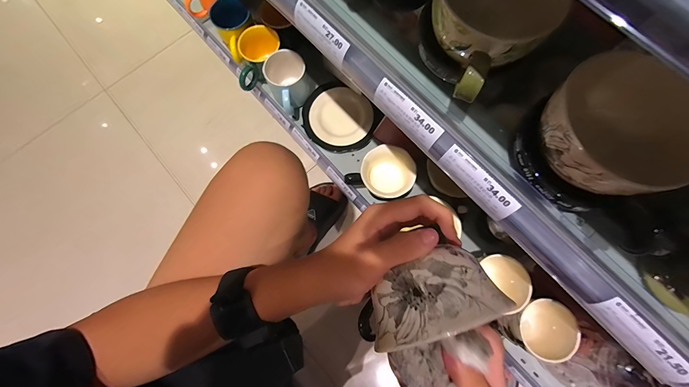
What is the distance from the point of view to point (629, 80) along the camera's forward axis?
0.261 metres

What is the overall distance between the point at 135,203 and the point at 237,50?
885mm

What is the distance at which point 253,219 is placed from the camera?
30.0 cm

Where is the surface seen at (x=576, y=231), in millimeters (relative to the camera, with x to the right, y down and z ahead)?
(219, 36, 291)

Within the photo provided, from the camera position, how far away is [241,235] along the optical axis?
30.5 cm

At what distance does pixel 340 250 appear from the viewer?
9.44 inches

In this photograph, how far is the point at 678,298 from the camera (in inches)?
10.58

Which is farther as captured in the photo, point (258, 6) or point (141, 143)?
point (141, 143)

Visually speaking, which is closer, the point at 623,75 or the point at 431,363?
the point at 431,363

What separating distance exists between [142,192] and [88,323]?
42.81 inches

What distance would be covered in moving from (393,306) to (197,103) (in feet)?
3.315

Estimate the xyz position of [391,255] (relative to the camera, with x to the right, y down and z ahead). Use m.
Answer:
(0.033, 0.044, 0.218)

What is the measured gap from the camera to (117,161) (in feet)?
3.652

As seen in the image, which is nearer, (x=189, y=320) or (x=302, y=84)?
(x=189, y=320)

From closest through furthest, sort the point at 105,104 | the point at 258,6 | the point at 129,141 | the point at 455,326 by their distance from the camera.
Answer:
the point at 455,326 < the point at 258,6 < the point at 105,104 < the point at 129,141

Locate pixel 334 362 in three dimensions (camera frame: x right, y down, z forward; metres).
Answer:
(-0.024, 0.404, 0.741)

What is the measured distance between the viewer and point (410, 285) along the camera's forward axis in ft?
0.684

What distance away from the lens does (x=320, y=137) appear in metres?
0.675

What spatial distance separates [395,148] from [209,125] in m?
0.711

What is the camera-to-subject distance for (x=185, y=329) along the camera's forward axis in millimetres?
259

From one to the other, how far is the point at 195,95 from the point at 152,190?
0.487m

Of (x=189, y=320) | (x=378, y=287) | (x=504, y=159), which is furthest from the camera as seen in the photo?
(x=504, y=159)

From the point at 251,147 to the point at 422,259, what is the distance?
213 millimetres
